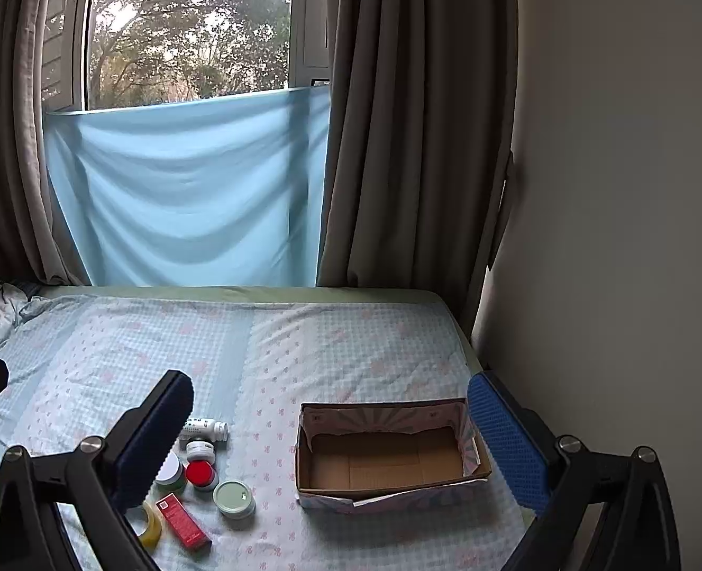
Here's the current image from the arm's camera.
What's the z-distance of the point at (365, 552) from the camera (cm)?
39.7 cm
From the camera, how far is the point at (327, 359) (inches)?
30.7 in
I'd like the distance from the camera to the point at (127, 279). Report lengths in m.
1.179 m
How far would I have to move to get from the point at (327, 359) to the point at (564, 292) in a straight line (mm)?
607 mm
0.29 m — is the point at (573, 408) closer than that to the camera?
No
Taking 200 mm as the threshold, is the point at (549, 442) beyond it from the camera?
No
